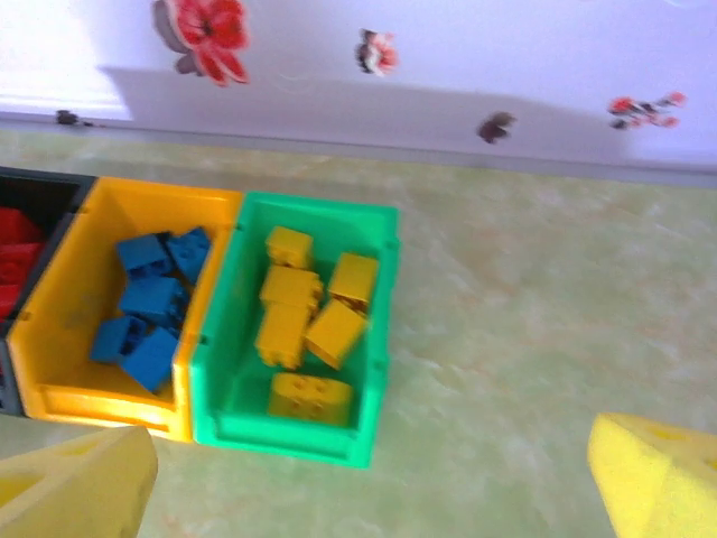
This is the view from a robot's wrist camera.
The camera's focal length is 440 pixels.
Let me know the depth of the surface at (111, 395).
about 29.6 centimeters

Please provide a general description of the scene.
Three adjoining bins, coloured black, orange-yellow and green, stand on a mottled surface and hold red, blue and yellow bricks respectively. Behind them is a pale vertical surface decorated with flowers, and two yellow gripper fingers appear at the lower corners of the photo.

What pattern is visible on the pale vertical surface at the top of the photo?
A red and dark floral pattern.

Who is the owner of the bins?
The photo does not show who owns the bins, so this cannot be determined.

